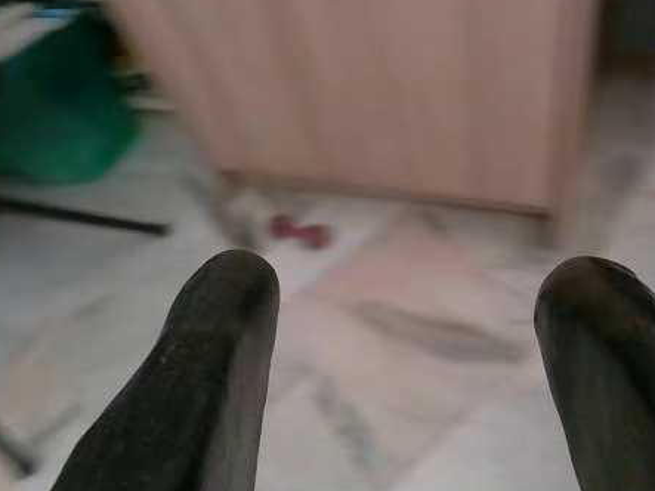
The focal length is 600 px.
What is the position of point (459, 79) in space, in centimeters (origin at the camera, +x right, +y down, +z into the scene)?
(15.4, -19.3, 69.3)

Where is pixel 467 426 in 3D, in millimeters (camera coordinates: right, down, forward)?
(183, 236, 759)

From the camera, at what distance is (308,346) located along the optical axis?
0.882m

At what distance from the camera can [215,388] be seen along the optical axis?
0.065m

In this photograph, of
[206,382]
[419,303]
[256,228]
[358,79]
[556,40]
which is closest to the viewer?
[206,382]

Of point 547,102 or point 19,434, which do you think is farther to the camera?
point 19,434

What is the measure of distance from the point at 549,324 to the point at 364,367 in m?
0.764

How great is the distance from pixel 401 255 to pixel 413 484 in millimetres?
350

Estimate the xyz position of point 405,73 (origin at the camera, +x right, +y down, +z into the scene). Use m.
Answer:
(0.094, -0.205, 0.715)

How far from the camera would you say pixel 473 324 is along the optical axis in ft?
2.742

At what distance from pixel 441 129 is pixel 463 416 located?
37.6cm

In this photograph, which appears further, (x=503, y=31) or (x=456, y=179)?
(x=456, y=179)

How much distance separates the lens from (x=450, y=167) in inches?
32.27

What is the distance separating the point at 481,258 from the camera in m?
0.897

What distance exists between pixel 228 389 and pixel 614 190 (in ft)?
3.166

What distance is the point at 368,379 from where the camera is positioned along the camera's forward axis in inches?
32.65

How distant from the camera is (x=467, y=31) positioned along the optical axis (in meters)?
0.634

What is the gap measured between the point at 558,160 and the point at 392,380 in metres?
0.366

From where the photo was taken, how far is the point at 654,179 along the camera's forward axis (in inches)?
35.47

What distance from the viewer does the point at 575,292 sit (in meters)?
0.088

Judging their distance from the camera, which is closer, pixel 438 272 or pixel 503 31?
pixel 503 31

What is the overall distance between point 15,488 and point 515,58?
0.878 meters

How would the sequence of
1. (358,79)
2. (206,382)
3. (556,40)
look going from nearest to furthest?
1. (206,382)
2. (556,40)
3. (358,79)
